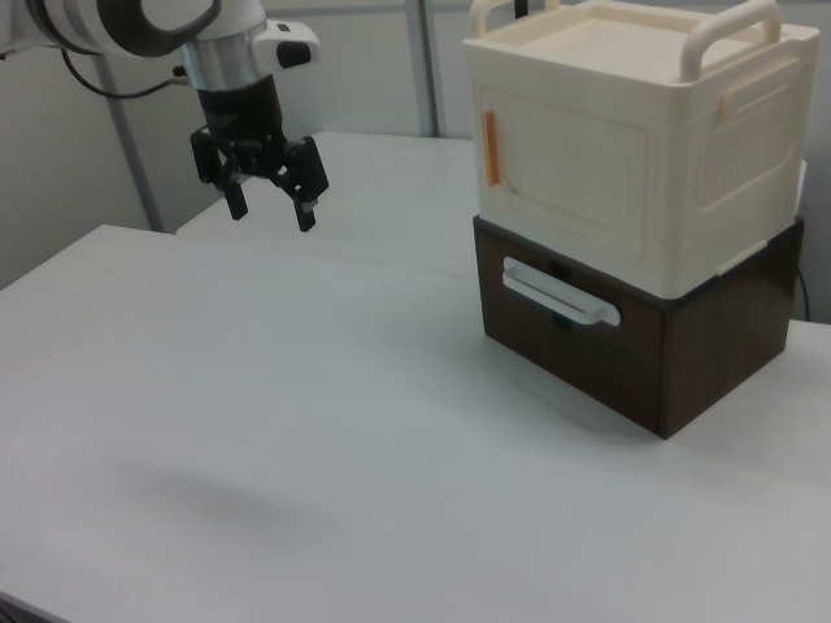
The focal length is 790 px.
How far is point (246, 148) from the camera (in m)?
0.810
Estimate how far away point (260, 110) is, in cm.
76.7
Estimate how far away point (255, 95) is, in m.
0.756
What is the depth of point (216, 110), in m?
0.760
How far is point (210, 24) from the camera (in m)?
0.698
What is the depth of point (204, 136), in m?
0.835
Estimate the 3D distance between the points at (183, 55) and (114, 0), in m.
0.123
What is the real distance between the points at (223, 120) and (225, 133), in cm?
1.4
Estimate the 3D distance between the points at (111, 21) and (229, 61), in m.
0.126
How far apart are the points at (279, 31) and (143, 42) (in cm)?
15.1
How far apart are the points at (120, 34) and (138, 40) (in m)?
0.014
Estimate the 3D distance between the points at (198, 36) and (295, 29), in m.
0.100
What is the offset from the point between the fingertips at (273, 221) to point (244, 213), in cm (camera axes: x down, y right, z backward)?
-1.1, -3.6, -2.1
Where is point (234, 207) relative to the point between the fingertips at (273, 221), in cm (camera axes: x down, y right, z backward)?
-1.6, -4.4, -0.2
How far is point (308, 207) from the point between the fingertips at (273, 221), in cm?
6.4
